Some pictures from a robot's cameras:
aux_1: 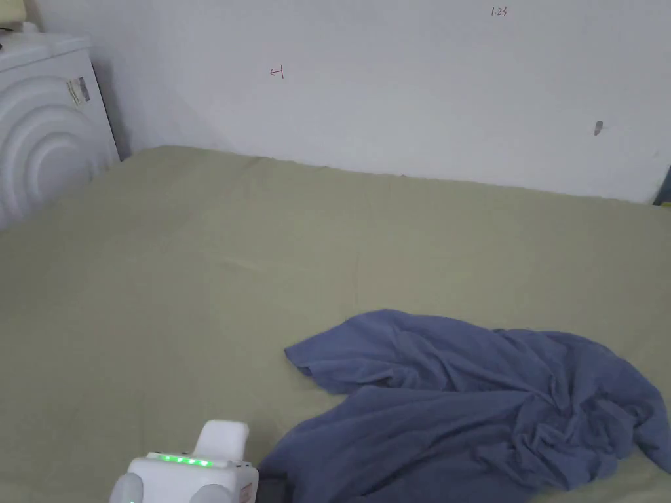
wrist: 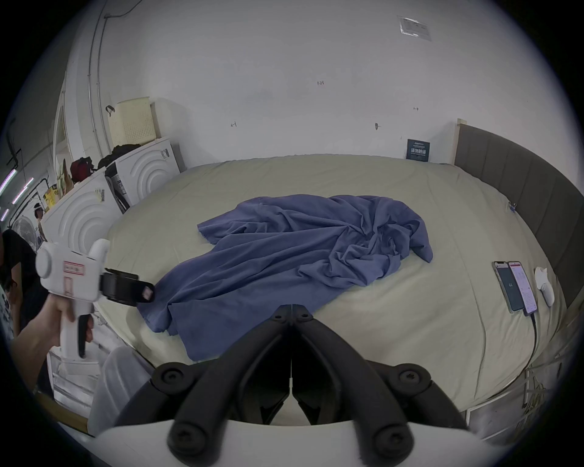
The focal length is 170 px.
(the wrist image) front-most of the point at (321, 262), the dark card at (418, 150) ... The point at (321, 262)
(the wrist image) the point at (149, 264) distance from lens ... 0.365 meters
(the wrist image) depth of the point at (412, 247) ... 0.306 meters
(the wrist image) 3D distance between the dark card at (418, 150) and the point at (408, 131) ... 0.155 meters
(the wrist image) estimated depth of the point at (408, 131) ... 0.836 meters
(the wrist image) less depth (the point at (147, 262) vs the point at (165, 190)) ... The point at (147, 262)
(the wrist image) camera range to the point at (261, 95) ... 0.919 meters
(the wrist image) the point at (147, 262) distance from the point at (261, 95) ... 1.176 meters
